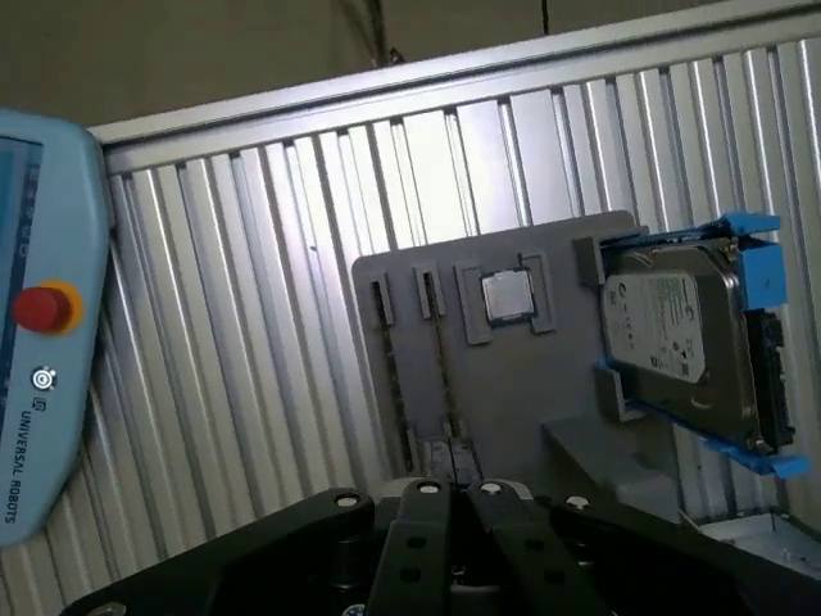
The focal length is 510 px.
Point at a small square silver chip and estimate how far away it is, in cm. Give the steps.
Position in the image: (508, 294)
Edge pixels: (504, 270), (511, 320)
Size in pixels = sqrt((511 - 504)**2 + (320 - 270)**2) = 50 px
True size ~ 3.5 cm
Distance = focal length * true size / size in pixels = 510 * 3.5 / 50 = 35.7 cm
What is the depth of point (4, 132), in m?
0.325
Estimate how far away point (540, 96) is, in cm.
36.0
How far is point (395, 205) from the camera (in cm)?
36.5
